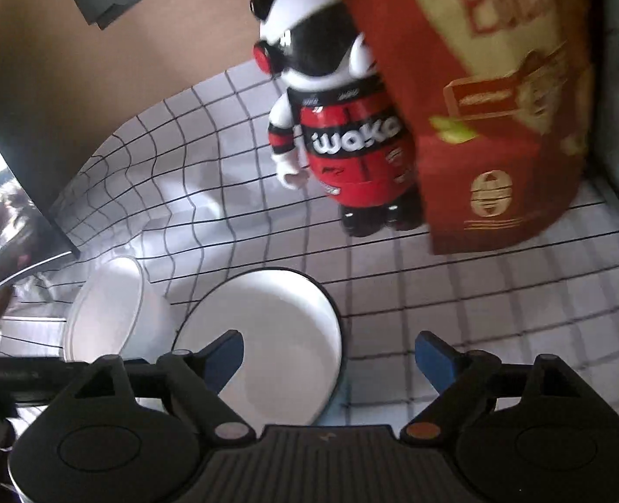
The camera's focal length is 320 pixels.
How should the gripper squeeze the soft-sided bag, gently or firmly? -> Gently
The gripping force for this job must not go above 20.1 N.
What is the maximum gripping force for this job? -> 20.1 N
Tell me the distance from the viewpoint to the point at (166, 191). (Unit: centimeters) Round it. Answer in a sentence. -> In camera coordinates, the point at (166, 191) has a depth of 38 cm.
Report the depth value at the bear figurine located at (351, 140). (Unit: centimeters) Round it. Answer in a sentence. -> Measured from the camera, the bear figurine located at (351, 140) is 23 cm away.
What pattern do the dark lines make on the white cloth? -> Checked
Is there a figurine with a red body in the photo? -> Yes, there is a figurine with a red body.
